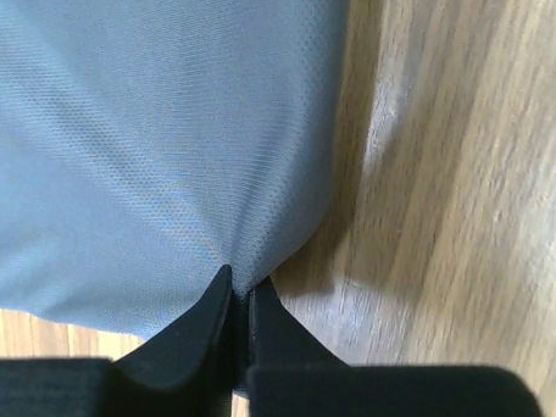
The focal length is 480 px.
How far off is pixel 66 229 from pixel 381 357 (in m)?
0.129

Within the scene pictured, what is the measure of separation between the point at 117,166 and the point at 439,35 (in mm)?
110

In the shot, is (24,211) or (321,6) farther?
(24,211)

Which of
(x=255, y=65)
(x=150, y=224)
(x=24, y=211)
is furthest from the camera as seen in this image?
(x=24, y=211)

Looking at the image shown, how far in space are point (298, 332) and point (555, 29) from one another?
95mm

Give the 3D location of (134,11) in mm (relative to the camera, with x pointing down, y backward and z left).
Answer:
(-62, -149, 45)

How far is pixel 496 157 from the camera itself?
0.422 feet

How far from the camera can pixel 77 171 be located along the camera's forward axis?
6.84 inches

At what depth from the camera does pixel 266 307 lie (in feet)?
0.346

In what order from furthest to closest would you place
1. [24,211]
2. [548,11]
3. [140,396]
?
[24,211]
[548,11]
[140,396]

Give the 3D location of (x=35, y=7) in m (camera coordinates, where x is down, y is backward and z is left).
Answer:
(-0.069, -0.161, 0.083)

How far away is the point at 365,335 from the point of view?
0.518 feet

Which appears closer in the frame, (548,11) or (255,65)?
(548,11)

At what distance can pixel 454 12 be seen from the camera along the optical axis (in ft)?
0.406

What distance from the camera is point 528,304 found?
0.135m

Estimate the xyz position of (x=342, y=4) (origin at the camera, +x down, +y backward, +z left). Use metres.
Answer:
(-0.054, -0.128, -0.017)

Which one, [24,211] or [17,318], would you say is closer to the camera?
[24,211]

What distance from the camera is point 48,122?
0.562 ft

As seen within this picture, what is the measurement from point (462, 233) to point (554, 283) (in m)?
0.027

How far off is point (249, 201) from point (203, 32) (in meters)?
0.053

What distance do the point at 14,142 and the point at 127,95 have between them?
58 mm

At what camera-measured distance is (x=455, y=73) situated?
0.417ft

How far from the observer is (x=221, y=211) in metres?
0.152
